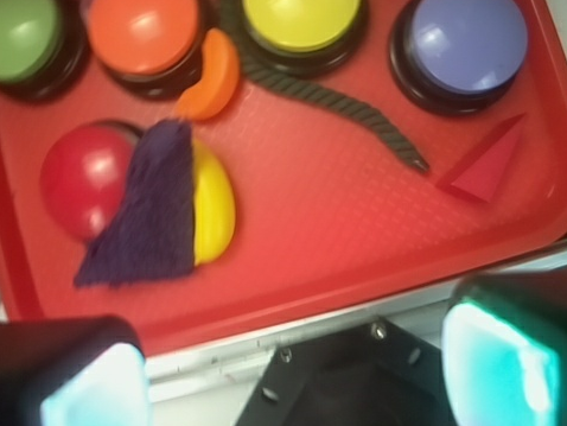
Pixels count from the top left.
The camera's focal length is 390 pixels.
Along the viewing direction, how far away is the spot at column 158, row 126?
around 21.9 cm
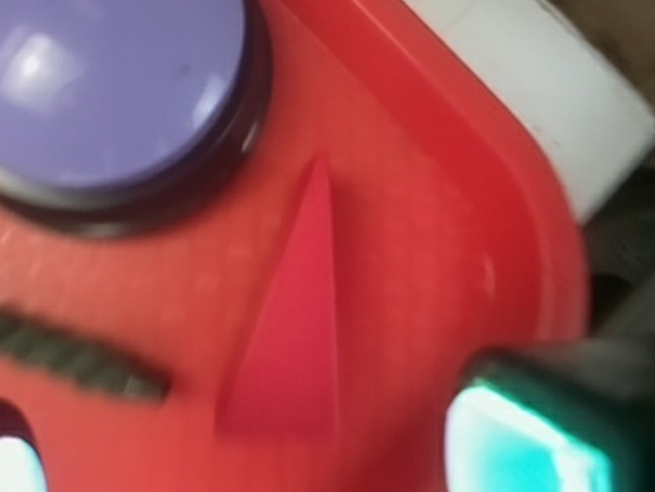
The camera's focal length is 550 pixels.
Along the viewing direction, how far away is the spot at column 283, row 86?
around 14.7 cm
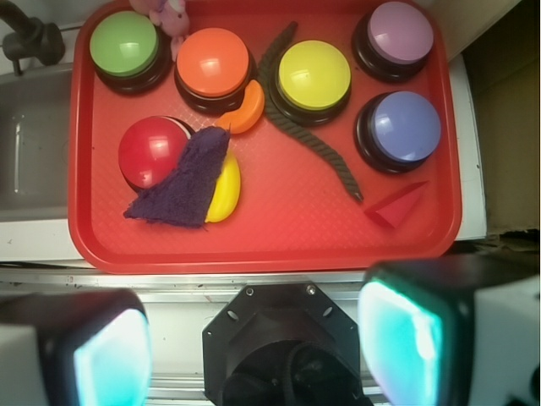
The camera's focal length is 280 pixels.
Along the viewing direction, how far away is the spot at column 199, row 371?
around 28.9 cm
